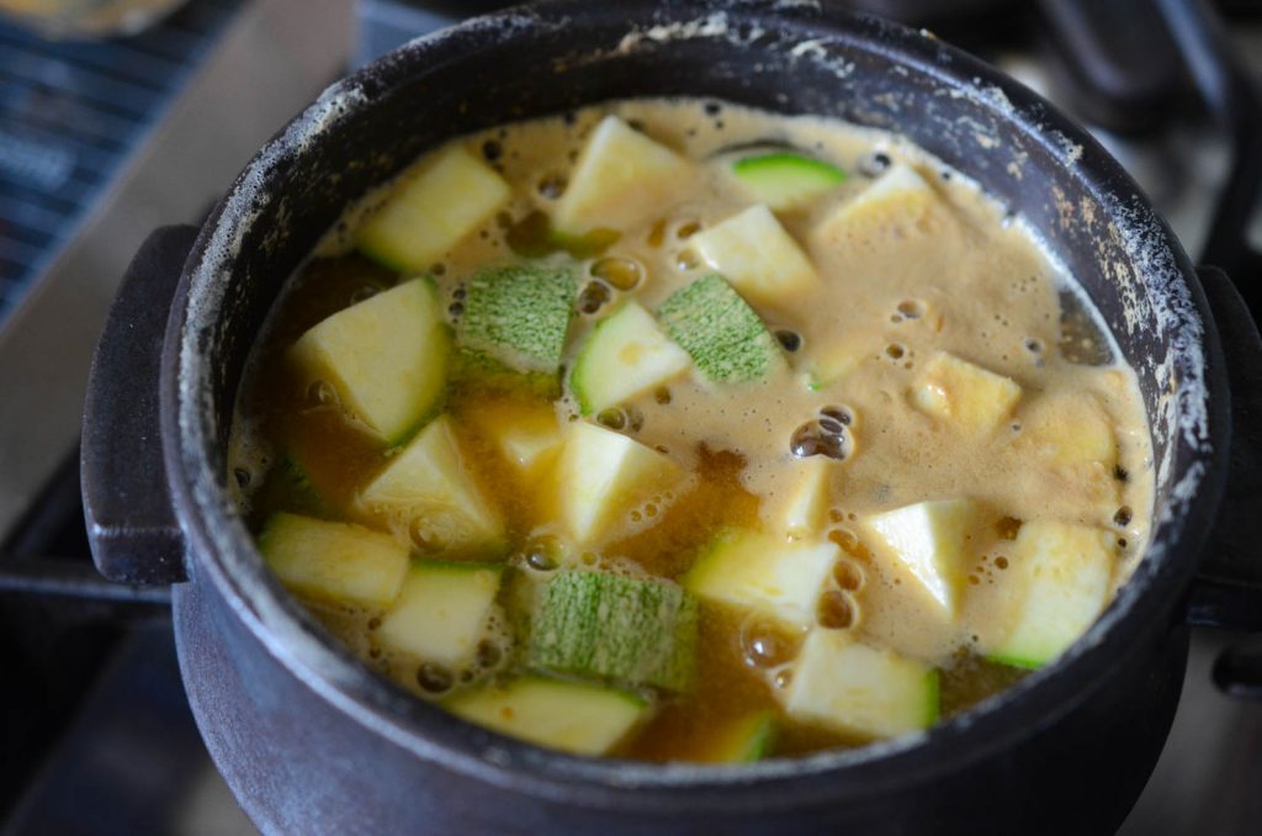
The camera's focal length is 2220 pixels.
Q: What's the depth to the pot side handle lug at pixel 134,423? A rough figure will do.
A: 363 millimeters
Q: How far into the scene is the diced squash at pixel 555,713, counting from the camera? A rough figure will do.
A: 358 millimeters
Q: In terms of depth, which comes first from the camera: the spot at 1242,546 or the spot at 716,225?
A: the spot at 1242,546
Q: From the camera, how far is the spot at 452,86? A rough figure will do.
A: 425 millimeters
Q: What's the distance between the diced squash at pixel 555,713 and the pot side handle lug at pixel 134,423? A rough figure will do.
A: 83 millimeters
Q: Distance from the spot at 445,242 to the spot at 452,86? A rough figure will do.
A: 30 millimeters
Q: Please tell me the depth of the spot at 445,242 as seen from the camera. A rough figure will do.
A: 428 millimeters
